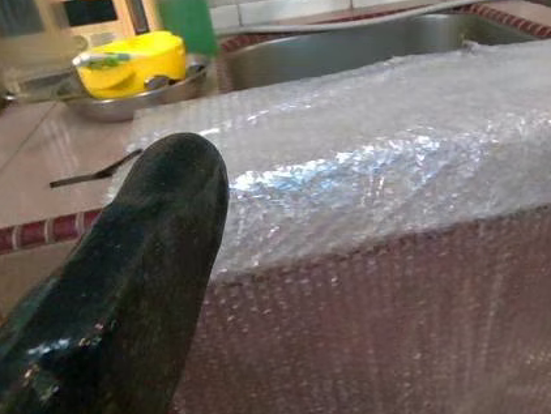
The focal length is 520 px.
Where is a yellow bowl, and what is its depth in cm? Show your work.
Position in the image: (157, 52)
Edges: (81, 79), (184, 52)
Size in pixels = sqrt((184 - 81)^2 + (79 - 52)^2) = 106 px
Real size: about 10.5 cm
Distance = focal length * real size / size in pixels = 520 * 10.5 / 106 = 51.5 cm
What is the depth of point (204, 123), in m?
0.436
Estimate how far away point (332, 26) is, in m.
0.832
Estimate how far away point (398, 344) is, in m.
0.417
